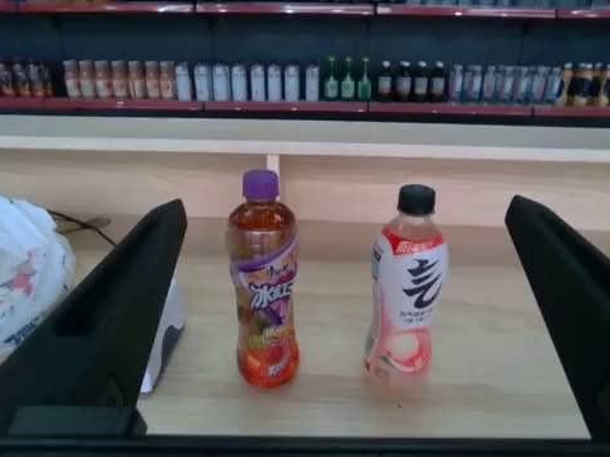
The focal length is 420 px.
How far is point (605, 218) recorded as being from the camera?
71.1 cm

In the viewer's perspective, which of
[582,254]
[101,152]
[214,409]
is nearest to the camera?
[582,254]

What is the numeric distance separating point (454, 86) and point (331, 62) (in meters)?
0.61

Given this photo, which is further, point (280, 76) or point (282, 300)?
point (280, 76)

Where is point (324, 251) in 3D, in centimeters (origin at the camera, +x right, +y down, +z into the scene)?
(3.0, 3.8, 66.2)

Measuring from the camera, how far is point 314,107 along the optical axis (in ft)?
6.66

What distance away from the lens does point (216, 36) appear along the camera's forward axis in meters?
2.10

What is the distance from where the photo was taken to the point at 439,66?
2.06m

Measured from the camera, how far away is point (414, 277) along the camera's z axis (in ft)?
1.02

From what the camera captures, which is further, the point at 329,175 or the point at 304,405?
the point at 329,175

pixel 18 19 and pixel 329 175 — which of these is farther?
pixel 18 19

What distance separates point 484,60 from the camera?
2023mm

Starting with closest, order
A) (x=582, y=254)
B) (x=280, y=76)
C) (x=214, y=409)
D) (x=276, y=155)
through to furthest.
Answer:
(x=582, y=254) → (x=214, y=409) → (x=276, y=155) → (x=280, y=76)

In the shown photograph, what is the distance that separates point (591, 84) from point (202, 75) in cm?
176.5

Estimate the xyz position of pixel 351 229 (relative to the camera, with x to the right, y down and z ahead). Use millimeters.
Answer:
(79, 1, 720)

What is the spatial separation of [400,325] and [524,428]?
17.9 centimetres

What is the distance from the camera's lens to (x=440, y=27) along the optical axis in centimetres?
197.4

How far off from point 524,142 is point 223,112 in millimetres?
1700

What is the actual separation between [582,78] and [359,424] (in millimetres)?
1972

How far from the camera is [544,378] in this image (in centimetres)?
44.6

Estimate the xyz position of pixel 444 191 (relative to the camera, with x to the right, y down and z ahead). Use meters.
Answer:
(0.237, -0.064, 0.706)

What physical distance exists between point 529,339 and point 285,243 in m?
0.36

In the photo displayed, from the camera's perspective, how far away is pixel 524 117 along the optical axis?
1928mm
